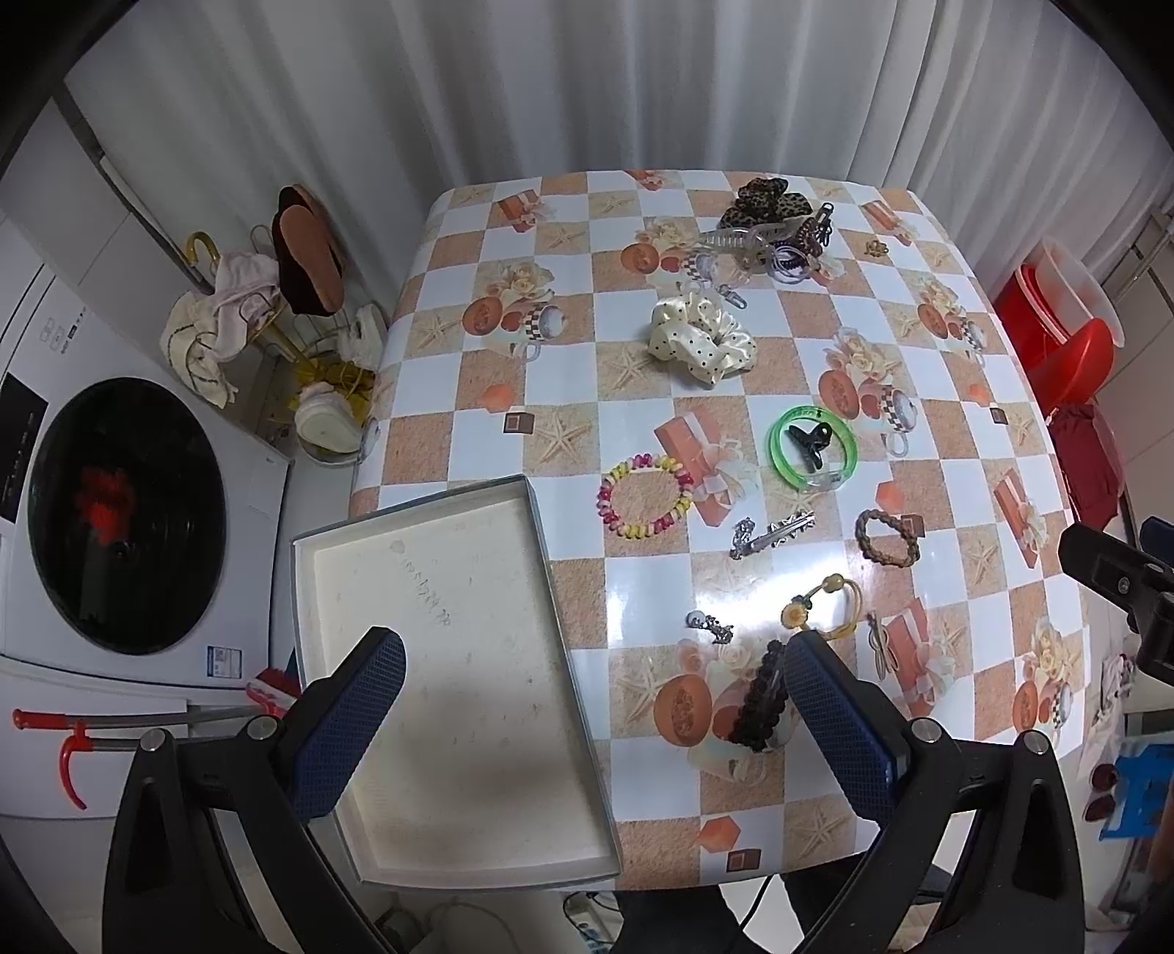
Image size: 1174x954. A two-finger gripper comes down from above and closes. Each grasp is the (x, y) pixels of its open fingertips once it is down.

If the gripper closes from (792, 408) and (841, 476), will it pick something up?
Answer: No

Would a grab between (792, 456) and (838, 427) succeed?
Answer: Yes

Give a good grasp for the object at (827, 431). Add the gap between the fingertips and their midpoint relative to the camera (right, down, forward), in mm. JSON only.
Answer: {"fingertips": [[795, 454], [834, 427]], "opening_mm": 51, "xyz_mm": [188, -51, 348]}

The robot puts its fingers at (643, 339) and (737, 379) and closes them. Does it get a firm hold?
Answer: Yes

